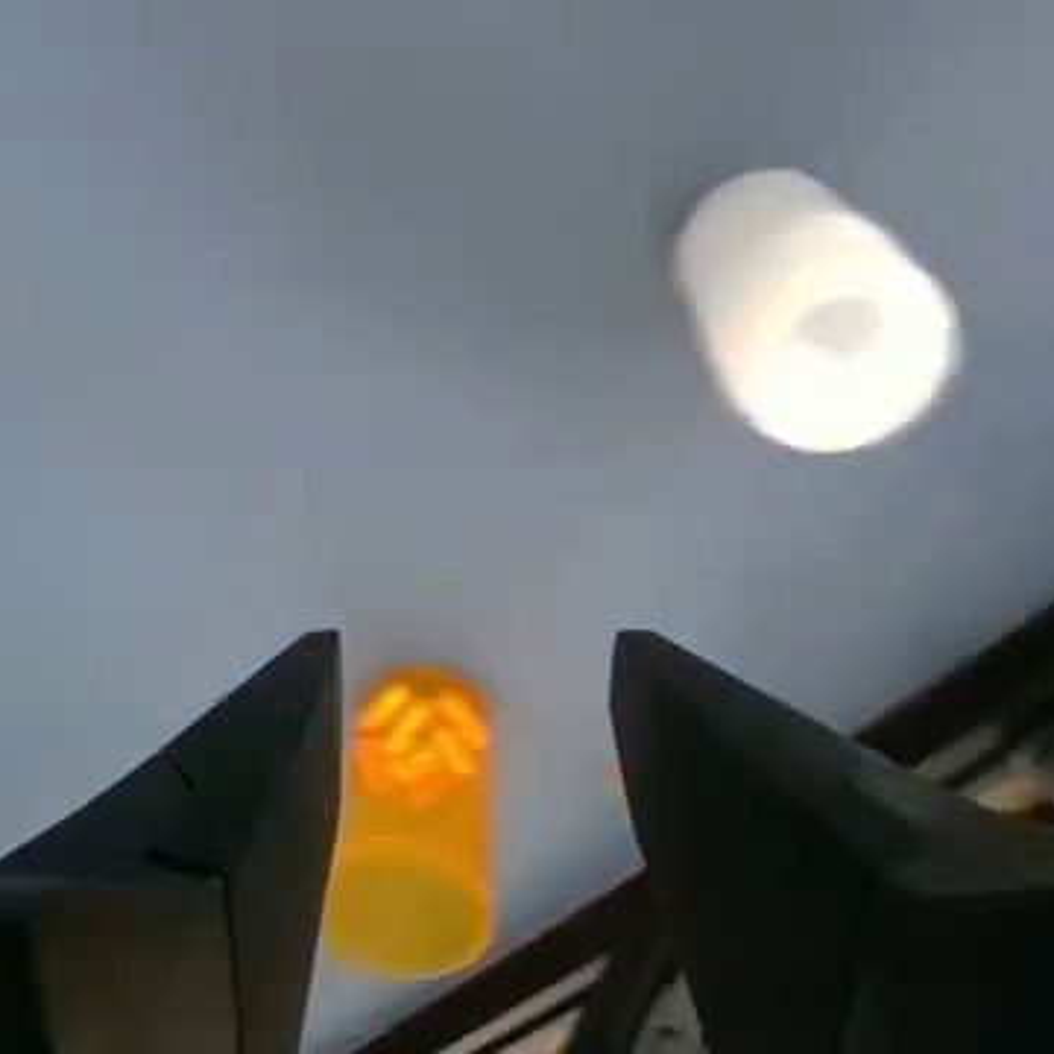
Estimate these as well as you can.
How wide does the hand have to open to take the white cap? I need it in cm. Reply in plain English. The white cap is roughly 3.3cm across.
